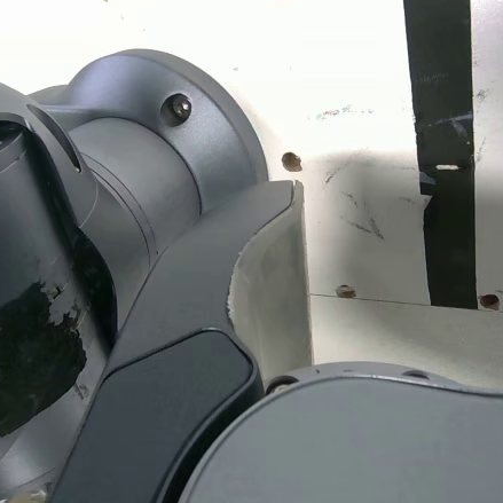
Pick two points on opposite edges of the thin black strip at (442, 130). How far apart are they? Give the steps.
Real size ≈ 1.9 cm
Opposite edges: (416, 132), (472, 129)
Size in the image = √((472 - 416)² + (132 - 129)²) = 56 px
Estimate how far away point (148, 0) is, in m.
0.175
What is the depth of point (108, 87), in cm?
18.3
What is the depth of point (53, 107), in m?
0.186
